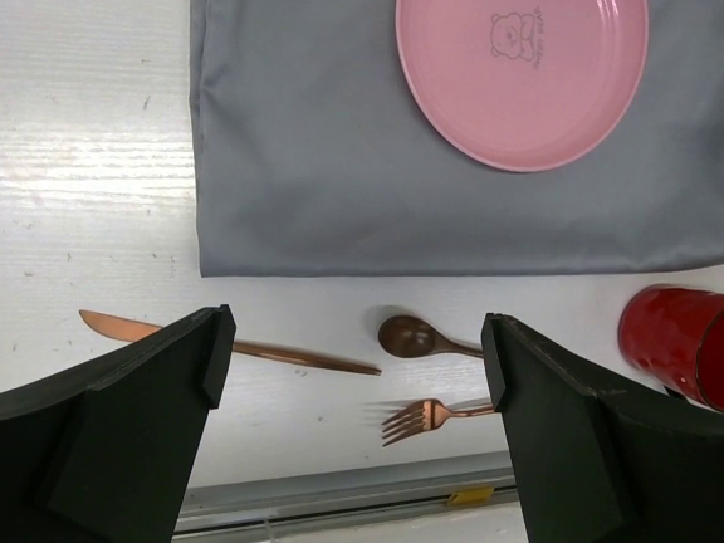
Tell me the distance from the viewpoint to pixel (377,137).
350 mm.
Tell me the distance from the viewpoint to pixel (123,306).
334 mm.
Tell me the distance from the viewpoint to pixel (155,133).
321 mm.
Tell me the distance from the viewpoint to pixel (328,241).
352 mm.
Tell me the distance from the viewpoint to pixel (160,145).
323 mm.
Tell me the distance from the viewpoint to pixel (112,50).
308 mm.
